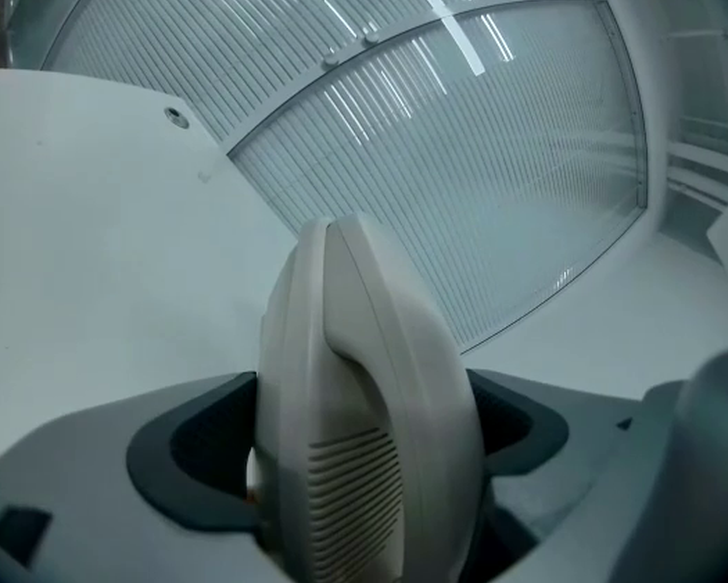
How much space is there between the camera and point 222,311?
0.735 ft

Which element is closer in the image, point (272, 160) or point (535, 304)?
point (272, 160)

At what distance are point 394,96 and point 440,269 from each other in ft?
1.689

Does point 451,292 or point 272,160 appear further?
point 451,292

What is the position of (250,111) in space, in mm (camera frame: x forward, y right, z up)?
(344, -264, 405)

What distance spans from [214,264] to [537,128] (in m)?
0.878

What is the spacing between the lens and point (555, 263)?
69.2 centimetres

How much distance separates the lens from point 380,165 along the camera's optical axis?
0.471 metres

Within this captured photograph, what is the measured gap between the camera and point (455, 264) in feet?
2.128

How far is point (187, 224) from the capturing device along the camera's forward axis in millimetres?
223

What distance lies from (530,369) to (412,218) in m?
0.853

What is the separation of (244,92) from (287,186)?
25.6cm

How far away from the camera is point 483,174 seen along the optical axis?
0.495 m

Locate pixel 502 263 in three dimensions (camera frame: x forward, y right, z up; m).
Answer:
(0.665, 0.497, 0.094)

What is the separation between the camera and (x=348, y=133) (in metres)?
0.420

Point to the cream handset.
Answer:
(368, 432)

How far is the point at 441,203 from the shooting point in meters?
0.536
